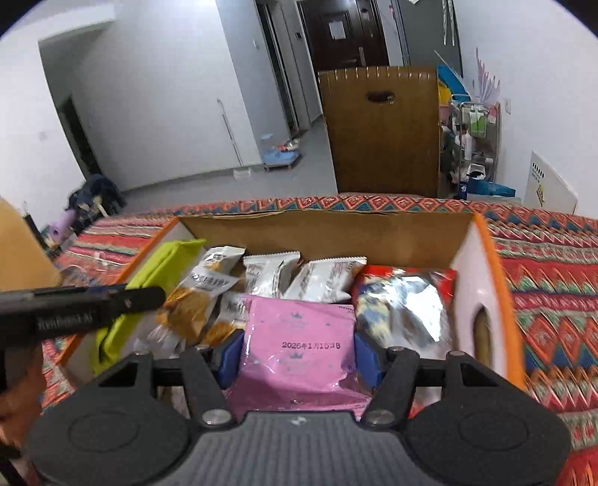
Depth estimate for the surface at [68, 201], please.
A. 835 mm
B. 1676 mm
B.
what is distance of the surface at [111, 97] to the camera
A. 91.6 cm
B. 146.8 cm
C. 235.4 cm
C.
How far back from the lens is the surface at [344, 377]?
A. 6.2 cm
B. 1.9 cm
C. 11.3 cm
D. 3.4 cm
C.
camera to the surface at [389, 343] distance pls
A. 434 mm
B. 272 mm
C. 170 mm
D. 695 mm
C.
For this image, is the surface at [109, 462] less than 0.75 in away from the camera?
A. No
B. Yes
A.
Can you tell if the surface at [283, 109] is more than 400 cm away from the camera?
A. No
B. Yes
A.
